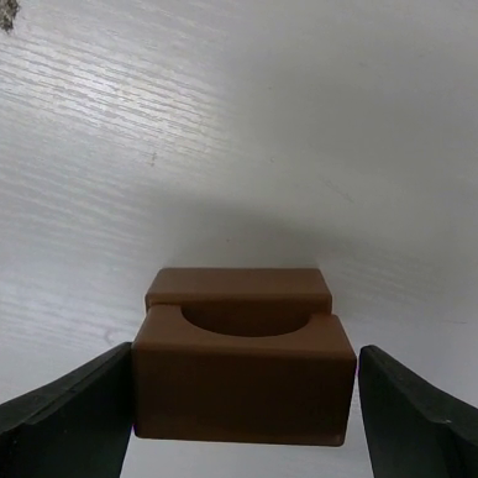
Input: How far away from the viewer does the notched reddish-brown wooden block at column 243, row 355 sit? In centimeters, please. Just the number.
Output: 12.7
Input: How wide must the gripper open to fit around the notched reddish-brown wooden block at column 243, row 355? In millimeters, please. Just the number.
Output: 58
